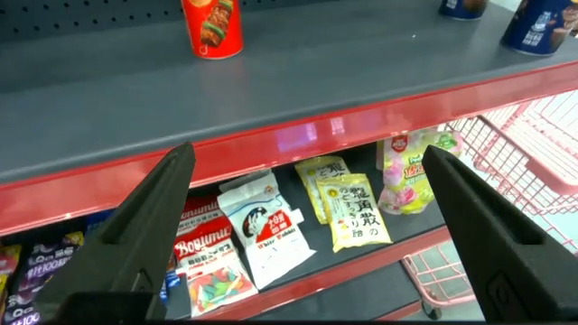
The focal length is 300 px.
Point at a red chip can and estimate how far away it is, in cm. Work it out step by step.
Location: (211, 14)
Edge pixels: (188, 30), (241, 26)
Size in the image = √((241 − 188)² + (30 − 26)²) = 53 px
Actual size ≈ 6.4 cm
Depth = focal length × actual size / size in the image = 300 × 6.4 / 53 = 36.2 cm
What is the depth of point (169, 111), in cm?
29.3
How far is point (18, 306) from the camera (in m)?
0.540
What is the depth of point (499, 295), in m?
0.084
